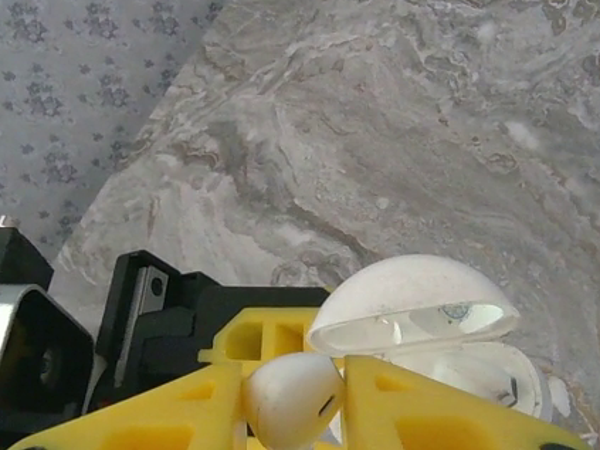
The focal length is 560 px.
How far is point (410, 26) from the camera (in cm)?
51.7
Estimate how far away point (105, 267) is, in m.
0.587
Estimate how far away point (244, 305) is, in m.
0.156
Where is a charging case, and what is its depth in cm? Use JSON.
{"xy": [423, 313], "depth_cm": 11.8}
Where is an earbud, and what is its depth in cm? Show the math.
Location: (294, 393)
Opposite edges: (262, 444), (317, 354)
Size in the image = sqrt((317 - 262)^2 + (444 - 354)^2) = 105 px
True size ≈ 1.6 cm
Distance from the camera = focal length * true size / size in the image = 560 * 1.6 / 105 = 8.5 cm
